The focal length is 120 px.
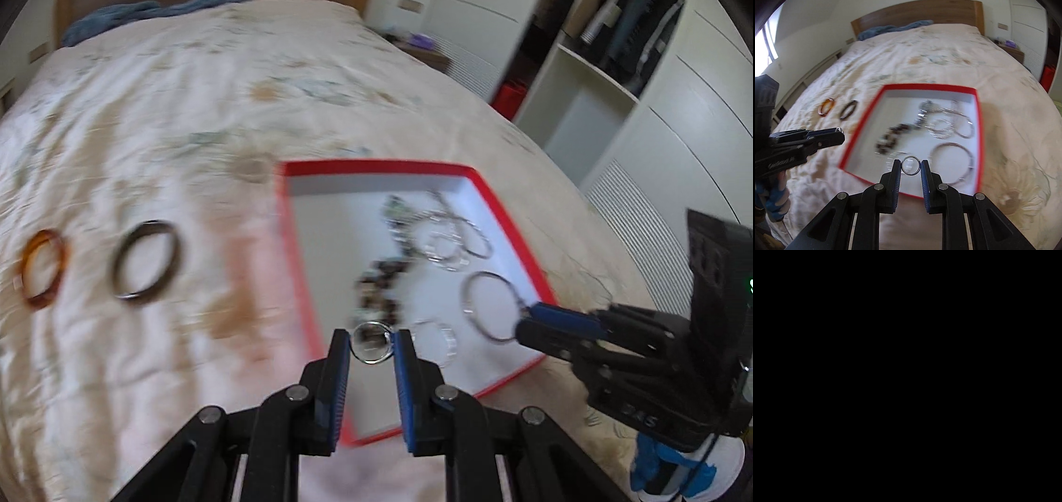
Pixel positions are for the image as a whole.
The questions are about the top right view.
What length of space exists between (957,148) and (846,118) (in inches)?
11.14

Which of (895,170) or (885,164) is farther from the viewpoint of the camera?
(885,164)

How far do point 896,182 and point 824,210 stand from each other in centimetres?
5.7

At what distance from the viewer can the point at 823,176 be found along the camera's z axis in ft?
0.655

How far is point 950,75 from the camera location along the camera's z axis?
30.7 centimetres

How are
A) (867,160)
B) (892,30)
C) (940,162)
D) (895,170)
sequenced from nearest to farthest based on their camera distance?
(895,170) < (940,162) < (867,160) < (892,30)

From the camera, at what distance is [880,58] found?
0.571 m

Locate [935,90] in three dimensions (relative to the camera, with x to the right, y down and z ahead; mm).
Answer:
(56, -72, 241)

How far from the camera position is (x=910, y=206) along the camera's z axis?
139 mm

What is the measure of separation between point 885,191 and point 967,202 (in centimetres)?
5.5

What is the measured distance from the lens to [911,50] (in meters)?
0.553

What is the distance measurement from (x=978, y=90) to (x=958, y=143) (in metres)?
0.147

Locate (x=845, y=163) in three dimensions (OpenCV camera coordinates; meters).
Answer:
(-0.107, 0.064, 0.177)

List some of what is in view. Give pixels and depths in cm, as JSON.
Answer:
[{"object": "red box", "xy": [979, 135], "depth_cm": 15.6}]

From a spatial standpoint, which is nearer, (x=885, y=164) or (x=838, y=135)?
(x=838, y=135)

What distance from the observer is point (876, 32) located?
3.531ft

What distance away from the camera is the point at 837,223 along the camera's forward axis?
1.59 inches

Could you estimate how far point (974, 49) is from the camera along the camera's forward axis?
48.8cm
